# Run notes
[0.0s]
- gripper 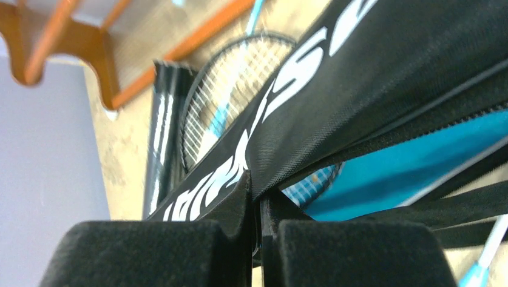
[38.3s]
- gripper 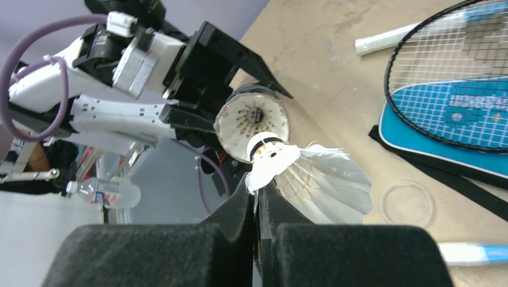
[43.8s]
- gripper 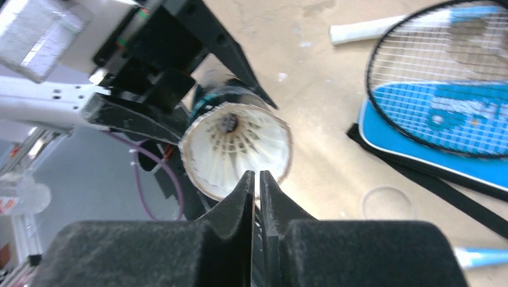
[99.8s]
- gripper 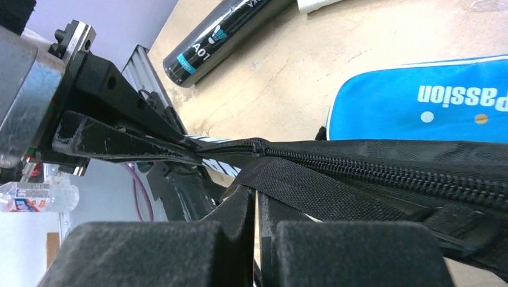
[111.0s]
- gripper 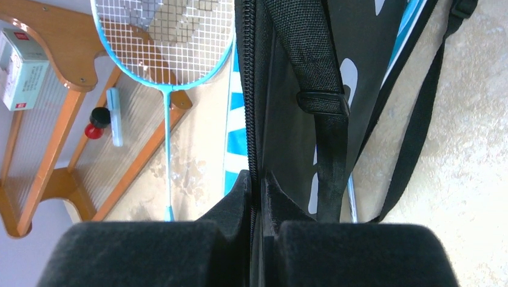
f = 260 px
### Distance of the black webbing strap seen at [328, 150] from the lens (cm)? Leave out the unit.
16.0

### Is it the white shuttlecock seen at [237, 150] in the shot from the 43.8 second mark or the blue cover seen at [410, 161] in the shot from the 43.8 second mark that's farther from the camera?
blue cover

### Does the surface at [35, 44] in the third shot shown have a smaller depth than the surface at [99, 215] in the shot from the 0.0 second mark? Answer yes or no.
yes

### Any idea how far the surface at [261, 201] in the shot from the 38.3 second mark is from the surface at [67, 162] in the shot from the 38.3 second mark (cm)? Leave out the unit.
183.2

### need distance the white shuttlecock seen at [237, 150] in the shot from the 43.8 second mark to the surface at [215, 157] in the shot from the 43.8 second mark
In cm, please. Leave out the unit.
2.3

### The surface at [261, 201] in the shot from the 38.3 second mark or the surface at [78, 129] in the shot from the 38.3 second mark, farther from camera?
surface at [78, 129] in the shot from the 38.3 second mark

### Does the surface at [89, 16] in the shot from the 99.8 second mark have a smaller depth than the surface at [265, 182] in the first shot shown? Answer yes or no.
no

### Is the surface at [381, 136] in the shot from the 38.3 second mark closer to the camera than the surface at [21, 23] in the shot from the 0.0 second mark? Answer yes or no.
yes

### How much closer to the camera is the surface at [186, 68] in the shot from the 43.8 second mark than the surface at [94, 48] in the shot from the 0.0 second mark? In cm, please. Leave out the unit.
32.6

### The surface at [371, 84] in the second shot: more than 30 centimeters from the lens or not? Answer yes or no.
yes

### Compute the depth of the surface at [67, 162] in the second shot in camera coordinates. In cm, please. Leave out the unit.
155.9

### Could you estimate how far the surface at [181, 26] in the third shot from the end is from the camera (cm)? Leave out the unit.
19.3

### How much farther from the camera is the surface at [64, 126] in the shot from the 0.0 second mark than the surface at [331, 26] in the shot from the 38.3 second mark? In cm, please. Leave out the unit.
12.9

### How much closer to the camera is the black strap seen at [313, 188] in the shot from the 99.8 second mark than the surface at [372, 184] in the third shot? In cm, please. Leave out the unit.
26.4

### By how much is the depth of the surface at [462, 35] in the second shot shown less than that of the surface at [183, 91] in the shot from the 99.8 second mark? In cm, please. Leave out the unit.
18.7

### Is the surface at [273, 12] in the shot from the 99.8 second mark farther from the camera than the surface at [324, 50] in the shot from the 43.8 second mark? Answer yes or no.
no

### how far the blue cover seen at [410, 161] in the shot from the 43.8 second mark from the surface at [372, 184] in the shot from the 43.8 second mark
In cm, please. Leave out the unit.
5.9

